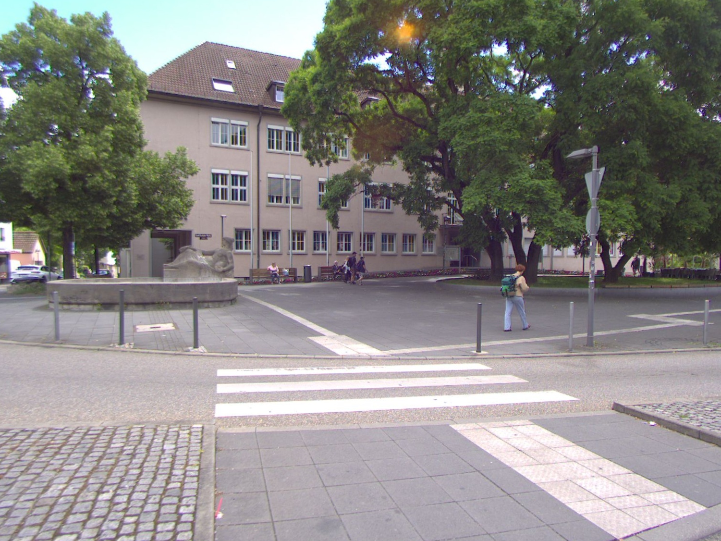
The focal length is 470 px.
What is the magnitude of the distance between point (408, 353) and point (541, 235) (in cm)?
1037

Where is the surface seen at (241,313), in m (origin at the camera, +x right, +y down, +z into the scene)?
(-3.12, 1.08, 12.32)

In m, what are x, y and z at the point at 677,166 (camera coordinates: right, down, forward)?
(11.98, -3.76, 18.09)

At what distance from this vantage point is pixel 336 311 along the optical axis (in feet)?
43.6

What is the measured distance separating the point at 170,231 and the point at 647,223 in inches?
1460

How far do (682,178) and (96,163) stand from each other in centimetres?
2270

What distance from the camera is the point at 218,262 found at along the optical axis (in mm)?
17520

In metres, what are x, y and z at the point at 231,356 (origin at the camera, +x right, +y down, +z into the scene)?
(-2.17, 1.39, 7.90)

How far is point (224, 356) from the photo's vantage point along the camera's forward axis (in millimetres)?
7820

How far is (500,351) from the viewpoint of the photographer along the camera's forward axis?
8900 mm

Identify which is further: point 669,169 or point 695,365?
point 669,169

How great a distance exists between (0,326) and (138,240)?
20593mm

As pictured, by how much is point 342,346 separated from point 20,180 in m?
16.4

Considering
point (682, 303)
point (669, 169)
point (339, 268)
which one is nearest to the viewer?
point (682, 303)

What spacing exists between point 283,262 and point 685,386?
2917 centimetres

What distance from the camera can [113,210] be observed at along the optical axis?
2093 centimetres

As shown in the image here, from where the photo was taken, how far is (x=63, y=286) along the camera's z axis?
13.1 metres

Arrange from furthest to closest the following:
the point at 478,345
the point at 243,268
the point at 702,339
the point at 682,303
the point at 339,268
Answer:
the point at 243,268, the point at 339,268, the point at 682,303, the point at 702,339, the point at 478,345

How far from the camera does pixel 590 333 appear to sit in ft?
35.8

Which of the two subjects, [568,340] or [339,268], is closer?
[568,340]

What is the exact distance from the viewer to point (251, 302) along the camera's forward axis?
47.8 feet

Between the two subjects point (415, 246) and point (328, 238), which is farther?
point (415, 246)

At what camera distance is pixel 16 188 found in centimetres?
2005
